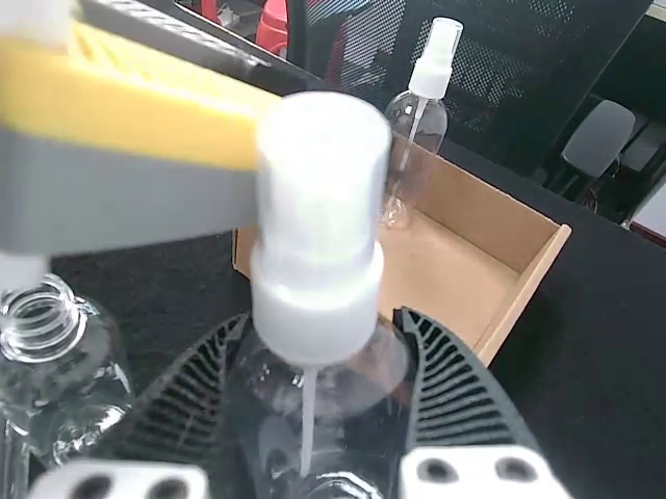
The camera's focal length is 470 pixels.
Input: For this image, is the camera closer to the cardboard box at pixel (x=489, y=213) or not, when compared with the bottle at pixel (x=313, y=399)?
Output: No.
